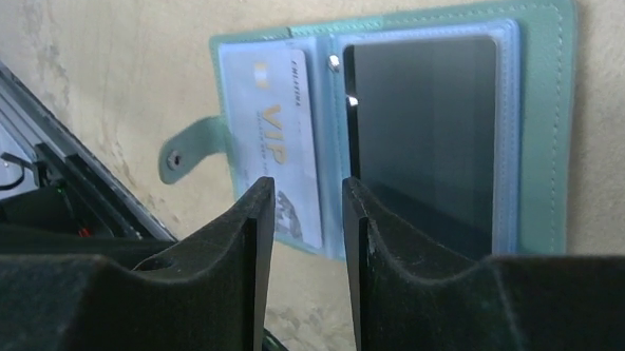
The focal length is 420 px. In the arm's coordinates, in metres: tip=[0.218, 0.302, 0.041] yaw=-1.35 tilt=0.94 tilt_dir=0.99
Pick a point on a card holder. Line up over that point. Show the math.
Card holder: pixel (544, 17)
Spot straight below the gripper: (342, 171)
Offset right in the image ≈ 0.064 m
Offset up in the image ≈ 0.057 m
Image right, in the arm's axes = (cos(yaw), sin(yaw)) = (cos(-1.35), sin(-1.35)) = (0.219, -0.976)
Image up, in the arm's axes = (-sin(yaw), cos(yaw)) = (0.976, 0.219)
Move = offset right × image right + offset up × image up = 0.064 × (0.219, -0.976) + 0.057 × (0.976, 0.219) = (0.070, -0.050) m
New position = tip + move = (0.218, 0.302) + (0.070, -0.050) = (0.288, 0.252) m
Distance to move = √(0.070² + (-0.050)²) = 0.086 m
Lined up before the move (within 0.02 m)? 0.086 ≥ 0.02, so no
